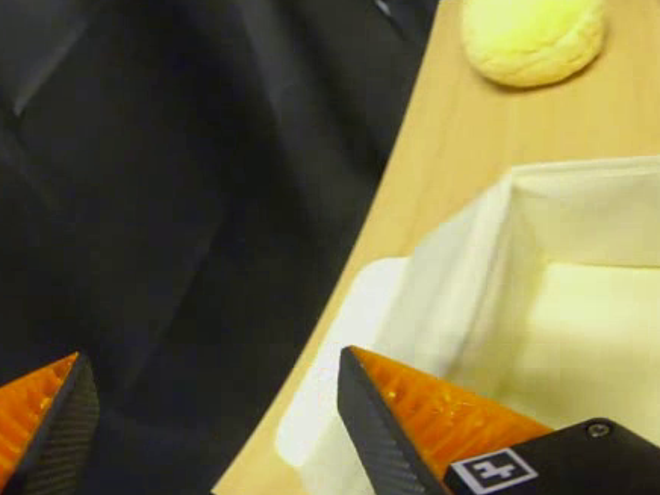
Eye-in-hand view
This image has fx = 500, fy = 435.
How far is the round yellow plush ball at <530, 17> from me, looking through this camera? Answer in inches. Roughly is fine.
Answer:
Its depth is about 18 in.
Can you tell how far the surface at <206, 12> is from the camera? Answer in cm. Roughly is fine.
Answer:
That's 77 cm.
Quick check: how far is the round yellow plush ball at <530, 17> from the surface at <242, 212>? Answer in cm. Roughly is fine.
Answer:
approx 65 cm
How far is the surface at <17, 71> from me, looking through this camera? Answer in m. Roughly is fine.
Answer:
0.57 m.
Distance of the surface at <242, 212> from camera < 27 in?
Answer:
No
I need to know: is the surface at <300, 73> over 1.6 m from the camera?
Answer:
No
